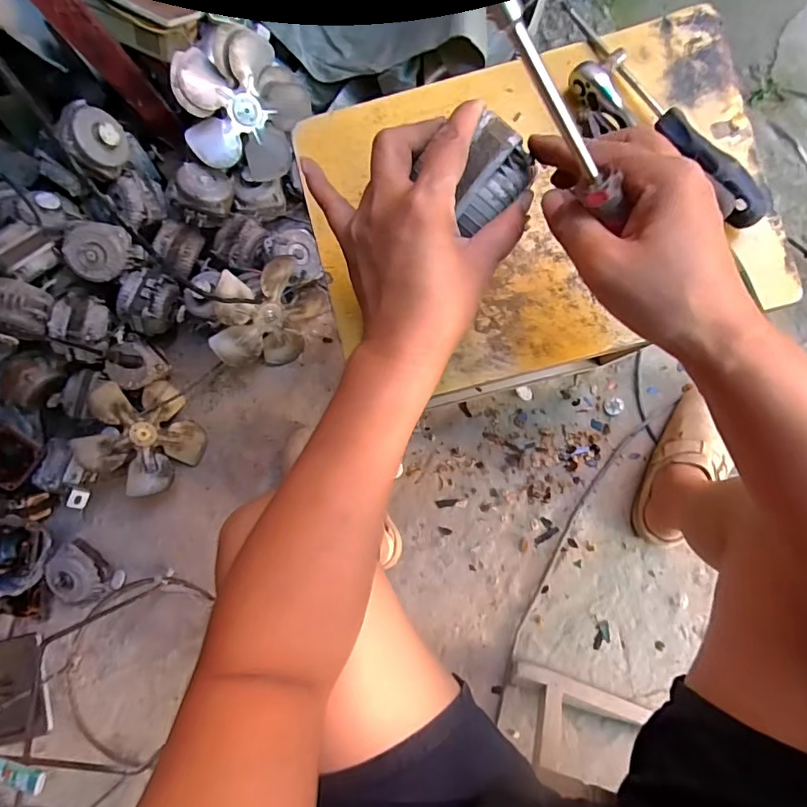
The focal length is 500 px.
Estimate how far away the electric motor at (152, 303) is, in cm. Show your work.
Opposite edges: (148, 268), (148, 337)
Actual size ≈ 10.7 cm
Size in the image = 337 − 268 = 69 px
Distance = focal length × actual size ÷ size in the image = 500 × 10.7 ÷ 69 = 77.5 cm
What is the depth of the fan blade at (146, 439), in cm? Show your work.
Opposite edges: (69, 443), (206, 443)
Actual size ≈ 21.6 cm
Size in the image = 206 − 69 = 137 px
Distance = focal length × actual size ÷ size in the image = 500 × 21.6 ÷ 137 = 78.8 cm
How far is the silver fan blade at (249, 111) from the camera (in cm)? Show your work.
Opposite edges: (247, 27), (247, 181)
Actual size ≈ 22.7 cm
Size in the image = 181 − 27 = 154 px
Distance = focal length × actual size ÷ size in the image = 500 × 22.7 ÷ 154 = 73.7 cm
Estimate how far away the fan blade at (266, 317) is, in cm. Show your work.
Opposite edges: (214, 308), (326, 308)
Actual size ≈ 17.2 cm
Size in the image = 326 − 214 = 112 px
Distance = focal length × actual size ÷ size in the image = 500 × 17.2 ÷ 112 = 76.8 cm
